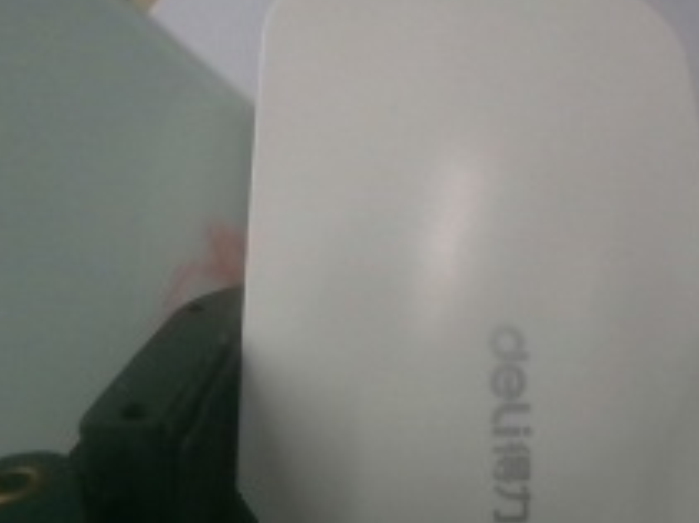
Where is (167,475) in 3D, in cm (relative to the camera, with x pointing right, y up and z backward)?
(-1.6, -1.9, -6.3)

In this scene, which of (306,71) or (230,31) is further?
(230,31)

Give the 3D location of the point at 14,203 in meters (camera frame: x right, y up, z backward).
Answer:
(-0.042, 0.007, -0.095)

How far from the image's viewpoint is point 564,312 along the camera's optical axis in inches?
3.11

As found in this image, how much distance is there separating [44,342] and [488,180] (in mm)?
59

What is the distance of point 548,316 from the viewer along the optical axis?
7.9 cm

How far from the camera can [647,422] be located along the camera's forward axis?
0.246 ft

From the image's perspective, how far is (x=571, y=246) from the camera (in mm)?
82

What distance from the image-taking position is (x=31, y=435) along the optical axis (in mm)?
91

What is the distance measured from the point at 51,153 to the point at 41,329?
0.02m

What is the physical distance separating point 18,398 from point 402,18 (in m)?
0.07

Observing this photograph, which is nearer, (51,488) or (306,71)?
(51,488)

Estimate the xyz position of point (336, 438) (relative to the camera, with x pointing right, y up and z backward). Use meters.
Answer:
(-0.001, -0.018, -0.074)

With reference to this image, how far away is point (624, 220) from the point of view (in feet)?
0.28

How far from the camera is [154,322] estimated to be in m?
0.10

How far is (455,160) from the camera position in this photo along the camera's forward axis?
8.6 cm

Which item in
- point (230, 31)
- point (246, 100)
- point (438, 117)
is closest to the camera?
point (438, 117)

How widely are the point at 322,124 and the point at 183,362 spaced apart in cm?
3.3

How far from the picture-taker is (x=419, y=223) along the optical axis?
83 millimetres

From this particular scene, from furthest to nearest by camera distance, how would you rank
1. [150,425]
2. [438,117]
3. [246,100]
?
[246,100]
[438,117]
[150,425]

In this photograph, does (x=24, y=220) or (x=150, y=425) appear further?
(x=24, y=220)

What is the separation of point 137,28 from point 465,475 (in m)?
0.08
